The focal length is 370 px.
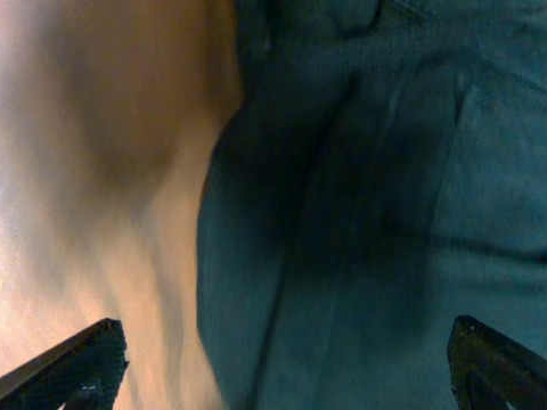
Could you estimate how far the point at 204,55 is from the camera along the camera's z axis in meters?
0.14

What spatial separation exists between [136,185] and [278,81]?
7.3cm

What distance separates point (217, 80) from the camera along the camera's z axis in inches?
5.76

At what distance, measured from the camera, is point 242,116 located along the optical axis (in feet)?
0.53

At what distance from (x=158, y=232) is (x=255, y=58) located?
83 millimetres

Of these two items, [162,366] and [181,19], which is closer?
[181,19]

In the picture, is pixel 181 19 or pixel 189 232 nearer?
pixel 181 19

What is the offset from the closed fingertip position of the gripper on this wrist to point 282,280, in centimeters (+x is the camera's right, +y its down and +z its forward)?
(0.4, 0.3, 8.6)

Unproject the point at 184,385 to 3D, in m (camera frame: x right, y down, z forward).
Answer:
(-0.048, 0.098, 0.199)

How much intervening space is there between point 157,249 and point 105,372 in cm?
7.4

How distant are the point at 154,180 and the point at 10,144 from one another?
0.157ft

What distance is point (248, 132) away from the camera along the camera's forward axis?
0.539 ft

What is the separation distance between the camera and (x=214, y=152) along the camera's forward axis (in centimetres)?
16.2

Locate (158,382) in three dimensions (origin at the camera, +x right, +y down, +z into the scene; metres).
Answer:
(-0.058, 0.090, 0.188)

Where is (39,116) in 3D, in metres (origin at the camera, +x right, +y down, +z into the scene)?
(-0.074, -0.028, 0.117)

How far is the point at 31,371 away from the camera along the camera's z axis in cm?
6.8

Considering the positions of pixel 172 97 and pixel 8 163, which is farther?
pixel 172 97

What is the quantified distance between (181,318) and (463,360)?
131 mm

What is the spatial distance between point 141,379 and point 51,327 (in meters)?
0.06

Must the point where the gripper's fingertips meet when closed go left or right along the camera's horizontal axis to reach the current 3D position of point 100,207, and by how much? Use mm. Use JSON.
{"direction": "left", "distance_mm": 65}

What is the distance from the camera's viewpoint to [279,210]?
17.7 cm

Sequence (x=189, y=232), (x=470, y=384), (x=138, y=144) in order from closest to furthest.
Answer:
(x=470, y=384) → (x=138, y=144) → (x=189, y=232)

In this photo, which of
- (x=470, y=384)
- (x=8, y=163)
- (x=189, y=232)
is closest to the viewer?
(x=470, y=384)

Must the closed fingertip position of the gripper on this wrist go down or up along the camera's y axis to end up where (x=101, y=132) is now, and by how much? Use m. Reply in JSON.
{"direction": "up", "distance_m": 0.059}

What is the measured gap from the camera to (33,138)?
0.387ft

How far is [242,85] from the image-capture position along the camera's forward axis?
15.4 centimetres

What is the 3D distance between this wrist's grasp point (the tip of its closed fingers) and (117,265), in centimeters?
8.5
